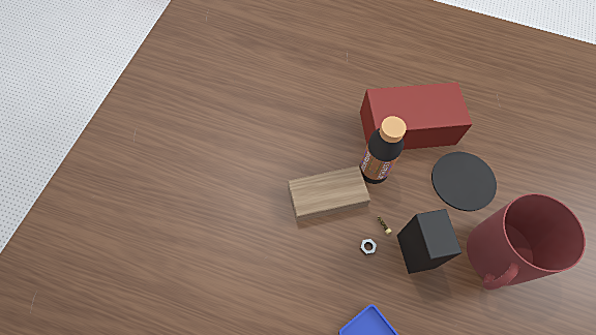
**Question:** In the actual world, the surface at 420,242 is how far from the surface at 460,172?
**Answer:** 18 cm

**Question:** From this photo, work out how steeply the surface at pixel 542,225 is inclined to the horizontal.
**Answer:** 89°

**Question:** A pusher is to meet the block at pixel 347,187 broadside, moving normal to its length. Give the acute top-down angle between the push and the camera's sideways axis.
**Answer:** 74°

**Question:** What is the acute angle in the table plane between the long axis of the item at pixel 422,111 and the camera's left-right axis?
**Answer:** 7°

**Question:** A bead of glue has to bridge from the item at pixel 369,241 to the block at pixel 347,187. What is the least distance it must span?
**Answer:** 5 cm

